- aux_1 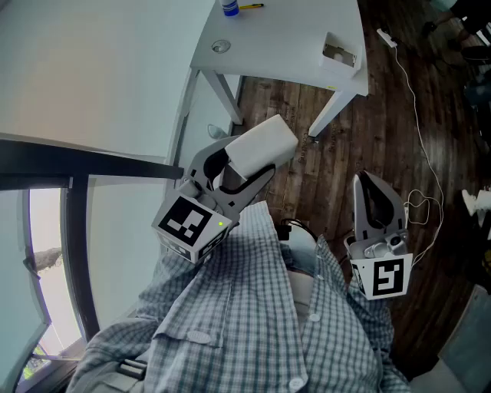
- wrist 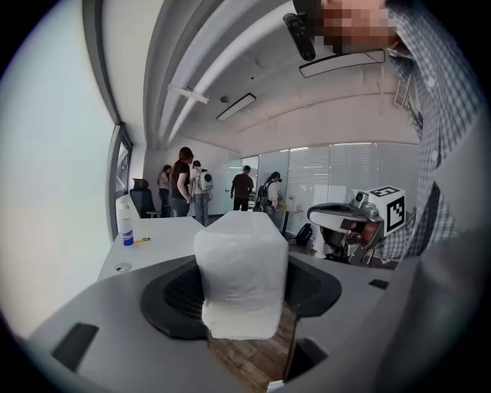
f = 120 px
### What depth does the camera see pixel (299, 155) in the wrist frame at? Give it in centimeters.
Approx. 300 centimetres.

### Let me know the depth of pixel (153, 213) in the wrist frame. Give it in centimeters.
Approx. 146 centimetres.

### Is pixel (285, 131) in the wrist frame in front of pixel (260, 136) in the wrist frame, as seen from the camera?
Yes.

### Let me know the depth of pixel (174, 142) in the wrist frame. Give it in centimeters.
Approx. 298 centimetres.

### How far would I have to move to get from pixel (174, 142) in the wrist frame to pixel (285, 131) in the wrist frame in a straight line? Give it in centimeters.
Approx. 340 centimetres.

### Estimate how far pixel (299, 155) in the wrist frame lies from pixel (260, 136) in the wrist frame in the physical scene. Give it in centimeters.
Approx. 172 centimetres.

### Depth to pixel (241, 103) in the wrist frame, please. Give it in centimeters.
Approx. 204 centimetres.

